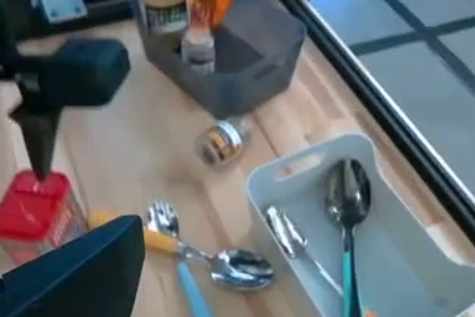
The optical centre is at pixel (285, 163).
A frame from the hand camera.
> Give me the position of the blue handle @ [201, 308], taking the gripper's closed fingertip point as the reference, in inches along the camera axes (x right, y down, z forward).
(-3.2, 4.5, 12.3)
